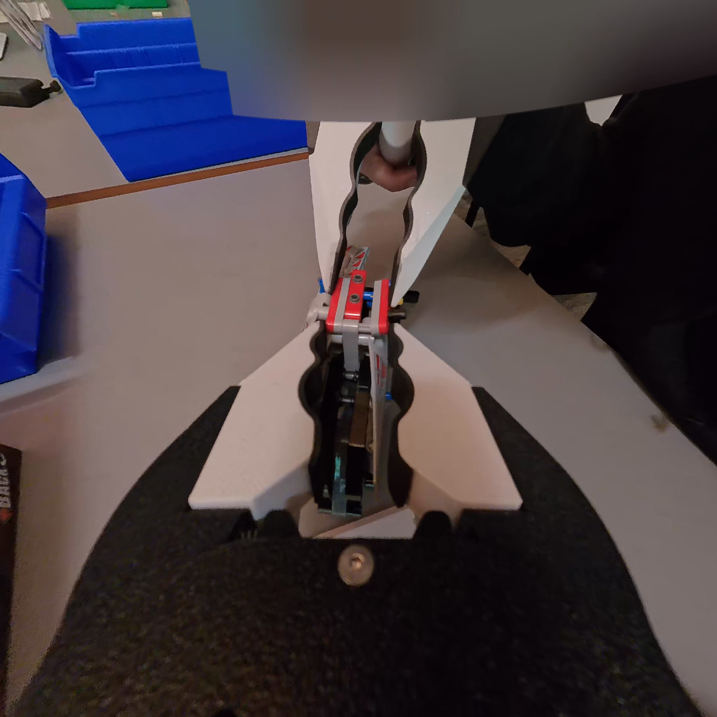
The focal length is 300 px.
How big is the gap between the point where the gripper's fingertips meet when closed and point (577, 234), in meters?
0.270

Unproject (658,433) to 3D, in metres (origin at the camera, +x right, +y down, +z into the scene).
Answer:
(0.219, 0.054, 0.220)

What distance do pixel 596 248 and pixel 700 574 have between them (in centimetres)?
26.0

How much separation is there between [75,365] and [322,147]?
0.244 meters

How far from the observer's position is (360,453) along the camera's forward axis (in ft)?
0.480

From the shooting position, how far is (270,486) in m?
0.066

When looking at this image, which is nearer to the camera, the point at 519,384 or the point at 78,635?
the point at 78,635

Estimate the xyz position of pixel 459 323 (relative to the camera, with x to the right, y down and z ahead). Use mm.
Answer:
(91, -31, 271)

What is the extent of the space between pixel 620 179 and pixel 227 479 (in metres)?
0.357

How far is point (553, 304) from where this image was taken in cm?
28.7

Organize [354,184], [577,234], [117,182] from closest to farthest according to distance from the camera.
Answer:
[354,184] → [577,234] → [117,182]

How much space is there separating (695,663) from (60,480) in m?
0.366

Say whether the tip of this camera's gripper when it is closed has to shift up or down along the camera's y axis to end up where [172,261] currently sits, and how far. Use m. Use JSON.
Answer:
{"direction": "up", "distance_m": 0.082}

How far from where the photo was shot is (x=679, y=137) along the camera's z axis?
0.207 meters

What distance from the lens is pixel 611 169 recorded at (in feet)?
0.839

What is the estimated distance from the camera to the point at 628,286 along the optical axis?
0.248m

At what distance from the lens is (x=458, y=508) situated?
0.206ft

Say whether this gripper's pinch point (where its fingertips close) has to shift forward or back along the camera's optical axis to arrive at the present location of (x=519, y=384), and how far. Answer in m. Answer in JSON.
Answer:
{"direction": "forward", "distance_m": 0.086}

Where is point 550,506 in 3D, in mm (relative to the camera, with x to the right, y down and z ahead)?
(40, 31, 63)

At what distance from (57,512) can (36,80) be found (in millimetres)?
706

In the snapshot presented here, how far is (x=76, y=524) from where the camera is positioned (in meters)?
0.175

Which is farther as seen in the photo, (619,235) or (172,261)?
(172,261)

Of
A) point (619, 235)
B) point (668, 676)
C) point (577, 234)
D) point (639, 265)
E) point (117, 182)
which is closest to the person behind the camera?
point (668, 676)

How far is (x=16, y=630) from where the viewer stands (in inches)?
5.87

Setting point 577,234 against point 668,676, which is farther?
point 577,234

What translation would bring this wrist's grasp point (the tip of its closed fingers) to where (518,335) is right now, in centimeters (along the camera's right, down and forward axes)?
(14.1, -0.5, 11.3)
